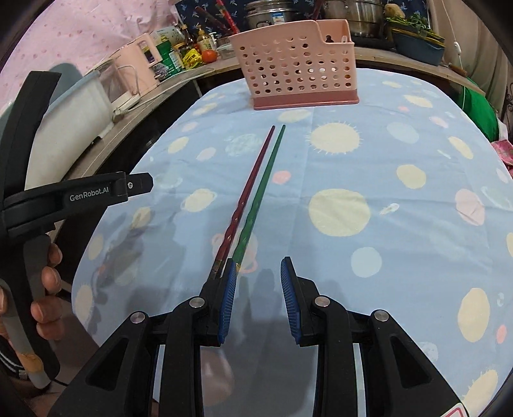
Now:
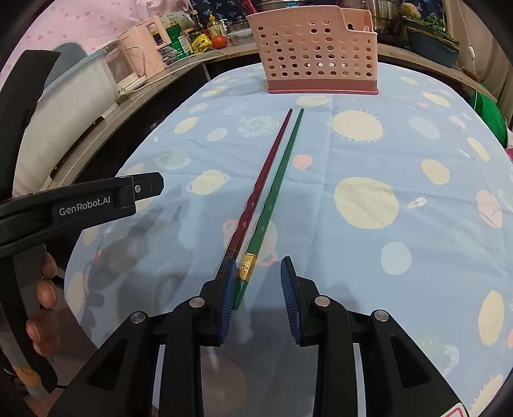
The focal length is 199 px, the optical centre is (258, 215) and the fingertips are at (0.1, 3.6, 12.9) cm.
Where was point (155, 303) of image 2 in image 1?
[153, 310]
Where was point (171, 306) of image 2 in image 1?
[168, 309]
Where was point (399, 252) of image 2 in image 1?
[369, 256]
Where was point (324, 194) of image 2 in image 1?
[300, 207]
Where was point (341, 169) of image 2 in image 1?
[316, 182]
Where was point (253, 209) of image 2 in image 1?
[237, 223]
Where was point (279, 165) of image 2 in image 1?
[260, 181]
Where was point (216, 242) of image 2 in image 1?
[205, 254]
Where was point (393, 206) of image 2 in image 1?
[365, 213]
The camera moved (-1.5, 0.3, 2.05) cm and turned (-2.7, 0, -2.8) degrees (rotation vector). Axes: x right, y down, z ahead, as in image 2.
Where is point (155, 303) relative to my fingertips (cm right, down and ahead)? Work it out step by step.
In image 1: (153, 310)
Lens distortion: too large to triangulate
Depth by eye ≈ 13.3 cm
Right of the camera ≈ -8.3 cm
Down from the camera ≈ 7.0 cm
From the fingertips = (right, down, depth) − fingertips = (-8.3, 7.0, 13.3) − (0.1, 3.6, 12.9) = (-8.4, 3.4, 0.4) cm
Between the fingers? no
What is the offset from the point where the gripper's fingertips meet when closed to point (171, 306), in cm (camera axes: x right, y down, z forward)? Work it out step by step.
In image 1: (168, 309)
Lens distortion: too large to triangulate
Depth by eye ≈ 12.9 cm
Right of the camera ≈ -6.6 cm
Down from the camera ≈ 6.9 cm
From the fingertips = (right, down, depth) − fingertips = (-6.6, 6.9, 12.9) − (0.1, 3.6, 12.9) = (-6.7, 3.3, 0.0) cm
Between the fingers? no
